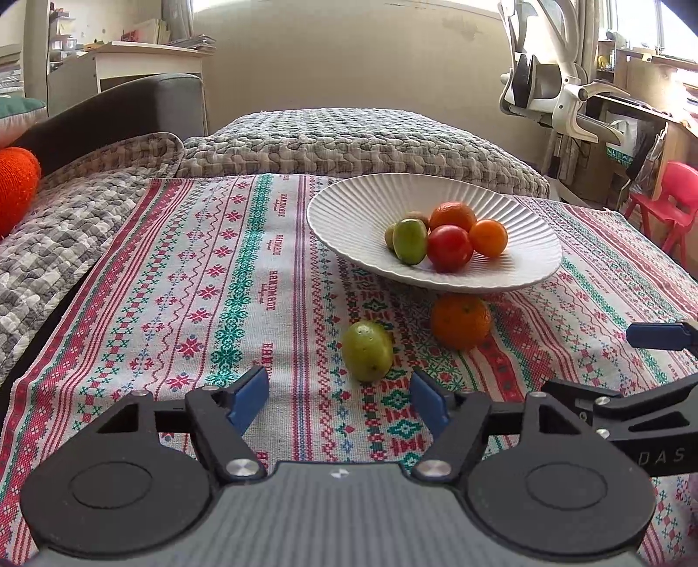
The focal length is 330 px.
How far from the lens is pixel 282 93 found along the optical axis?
1573 millimetres

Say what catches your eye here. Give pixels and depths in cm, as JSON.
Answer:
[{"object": "white ribbed plate", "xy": [349, 204], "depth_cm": 28.8}, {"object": "grey quilted cushion", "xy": [358, 140], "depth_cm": 41.7}, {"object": "loose green fruit", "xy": [366, 356], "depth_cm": 16.0}, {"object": "loose orange", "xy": [460, 321], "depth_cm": 17.8}, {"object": "striped embroidered cloth", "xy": [196, 283], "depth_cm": 23.4}]

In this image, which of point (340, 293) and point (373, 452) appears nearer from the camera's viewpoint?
point (373, 452)

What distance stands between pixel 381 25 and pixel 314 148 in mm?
1665

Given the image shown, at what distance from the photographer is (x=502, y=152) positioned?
0.47 meters

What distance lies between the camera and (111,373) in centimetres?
16.1

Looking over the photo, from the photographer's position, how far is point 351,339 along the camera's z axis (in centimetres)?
16.6

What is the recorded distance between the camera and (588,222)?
15.48 inches

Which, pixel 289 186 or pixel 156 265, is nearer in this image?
pixel 156 265

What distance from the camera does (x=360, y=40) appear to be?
4.616 feet

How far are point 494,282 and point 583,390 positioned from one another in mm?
94

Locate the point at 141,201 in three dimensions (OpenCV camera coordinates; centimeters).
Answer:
(-24.0, -11.8, 33.1)

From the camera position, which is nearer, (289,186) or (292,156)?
(289,186)

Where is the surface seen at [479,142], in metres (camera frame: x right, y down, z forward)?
(0.234, -0.260, 0.461)

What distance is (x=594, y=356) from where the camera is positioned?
16.9 cm

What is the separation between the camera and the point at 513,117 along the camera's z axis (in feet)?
5.48

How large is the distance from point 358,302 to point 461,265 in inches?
3.44

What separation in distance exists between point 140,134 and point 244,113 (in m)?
1.50
